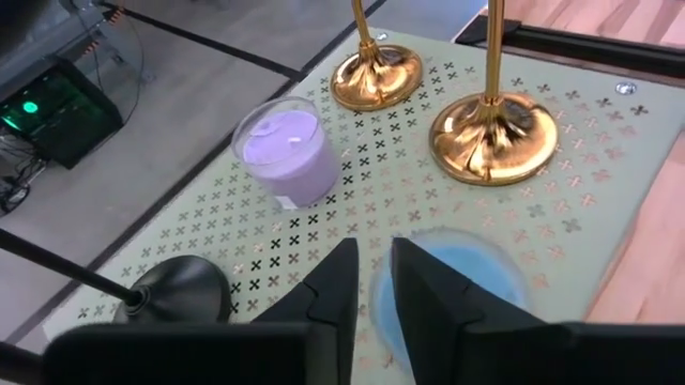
### on the wrist cam picture how far up or down is the purple holder at (287, 155) from where the fingers aim
Measure in cm.
up 1.2

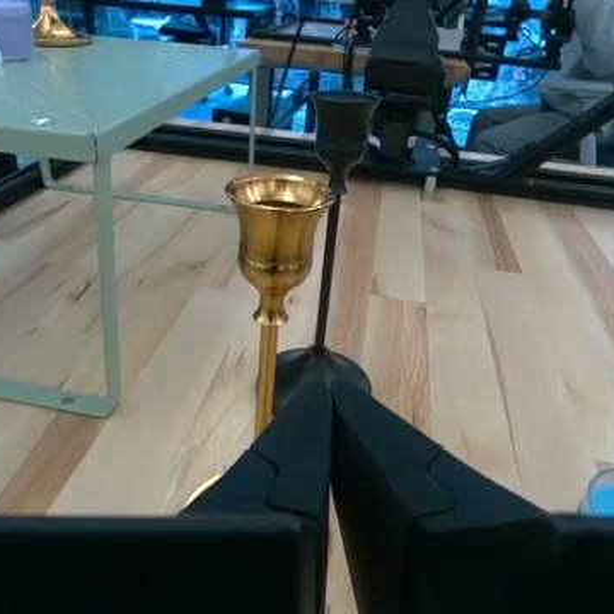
### on the wrist cam picture how far up or down is the gold holder at (280, 239) from where the fingers aim
Measure in cm.
up 2.0

